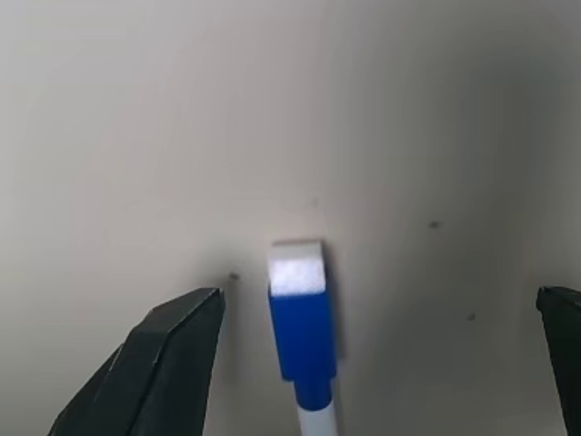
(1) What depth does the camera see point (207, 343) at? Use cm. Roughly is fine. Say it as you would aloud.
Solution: Eleven centimetres.
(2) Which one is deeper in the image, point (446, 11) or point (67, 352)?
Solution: Point (67, 352).
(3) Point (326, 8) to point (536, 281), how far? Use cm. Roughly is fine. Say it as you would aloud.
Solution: Seven centimetres.
